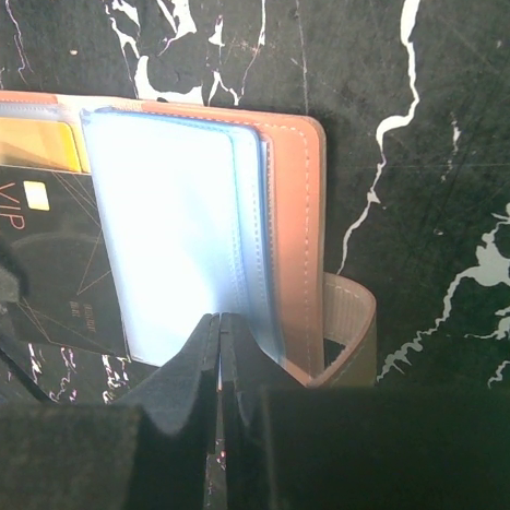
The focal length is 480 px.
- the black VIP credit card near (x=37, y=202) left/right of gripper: Left
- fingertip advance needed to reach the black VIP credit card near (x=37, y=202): 4.7 centimetres
